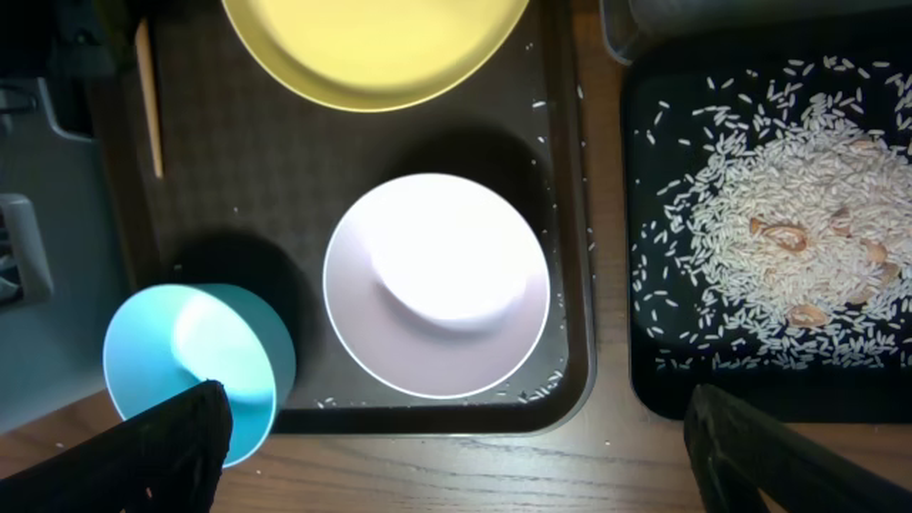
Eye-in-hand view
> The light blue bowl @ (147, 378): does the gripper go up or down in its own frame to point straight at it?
down
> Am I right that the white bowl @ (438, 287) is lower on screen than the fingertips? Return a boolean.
false
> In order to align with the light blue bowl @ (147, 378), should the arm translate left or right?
left
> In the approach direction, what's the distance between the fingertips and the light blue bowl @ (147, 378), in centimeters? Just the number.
17.3
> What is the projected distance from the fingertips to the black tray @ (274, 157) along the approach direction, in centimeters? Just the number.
21.8
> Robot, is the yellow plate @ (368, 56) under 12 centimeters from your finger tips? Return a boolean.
false
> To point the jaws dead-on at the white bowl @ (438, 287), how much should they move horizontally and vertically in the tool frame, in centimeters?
left: 0.9, then down: 6.4
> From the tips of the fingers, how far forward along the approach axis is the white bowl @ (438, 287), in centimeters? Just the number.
17.7
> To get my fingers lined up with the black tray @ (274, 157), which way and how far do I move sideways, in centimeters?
left: 11.3
